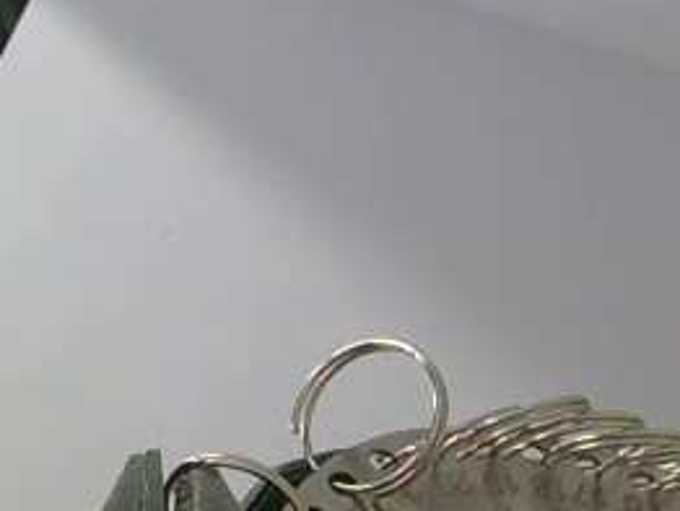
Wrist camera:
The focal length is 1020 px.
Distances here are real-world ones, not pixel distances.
distance point (637, 125) to point (408, 271)	21.9 cm
real distance point (395, 413) to point (229, 245)	19.5 cm
distance from camera to point (504, 395)	80.1 cm
range to point (637, 125)	87.9 cm
depth at point (395, 413)	79.9 cm
point (229, 245) depth	85.2 cm
measured depth of point (408, 271)	83.9 cm
dist point (115, 333) to point (504, 395)	31.3 cm
